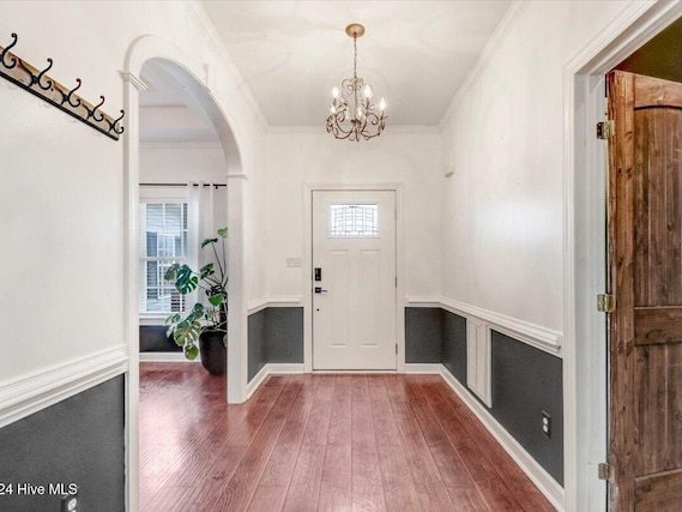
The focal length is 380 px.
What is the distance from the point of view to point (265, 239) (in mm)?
4162

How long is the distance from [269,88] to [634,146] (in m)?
2.80

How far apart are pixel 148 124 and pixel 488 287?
3.94m

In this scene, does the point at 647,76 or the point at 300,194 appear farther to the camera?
the point at 300,194

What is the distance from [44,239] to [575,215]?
2.10m

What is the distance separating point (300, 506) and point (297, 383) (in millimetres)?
1988

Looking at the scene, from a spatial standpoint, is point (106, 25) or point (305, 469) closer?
point (106, 25)

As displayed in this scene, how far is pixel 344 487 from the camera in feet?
6.77

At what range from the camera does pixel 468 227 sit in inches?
130

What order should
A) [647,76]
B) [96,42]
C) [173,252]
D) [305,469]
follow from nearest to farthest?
[96,42] → [647,76] → [305,469] → [173,252]

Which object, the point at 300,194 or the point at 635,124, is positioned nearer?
the point at 635,124

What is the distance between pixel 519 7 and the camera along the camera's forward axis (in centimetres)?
221

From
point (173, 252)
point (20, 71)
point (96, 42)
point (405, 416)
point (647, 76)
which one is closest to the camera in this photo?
point (20, 71)

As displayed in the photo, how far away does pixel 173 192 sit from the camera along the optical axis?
15.8 ft

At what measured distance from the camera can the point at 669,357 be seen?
5.61 ft

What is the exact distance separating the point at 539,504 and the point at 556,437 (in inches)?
14.0

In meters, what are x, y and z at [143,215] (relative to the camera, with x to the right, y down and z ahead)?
(-2.50, -0.52, 4.85)

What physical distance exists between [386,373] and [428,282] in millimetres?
1117

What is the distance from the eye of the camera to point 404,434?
2.67 metres

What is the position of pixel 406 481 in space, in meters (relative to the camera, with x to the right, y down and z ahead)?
(0.37, 1.27, 2.11)

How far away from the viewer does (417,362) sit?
418cm

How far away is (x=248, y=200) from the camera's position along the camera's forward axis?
3.56 meters

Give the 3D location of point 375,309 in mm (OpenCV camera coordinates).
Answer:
(398, 609, 4244)
